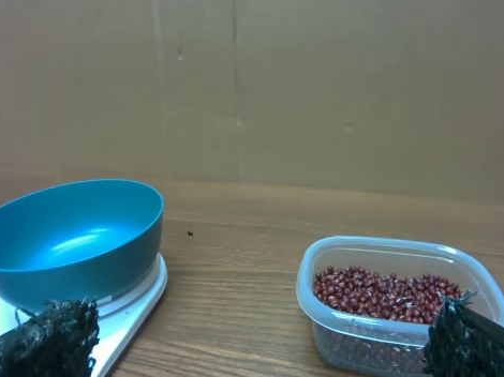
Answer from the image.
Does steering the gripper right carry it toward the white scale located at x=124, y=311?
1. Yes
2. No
2. No
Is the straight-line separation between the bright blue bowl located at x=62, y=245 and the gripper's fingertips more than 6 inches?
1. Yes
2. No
1. Yes
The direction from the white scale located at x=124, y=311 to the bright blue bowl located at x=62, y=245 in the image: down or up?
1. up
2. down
1. up
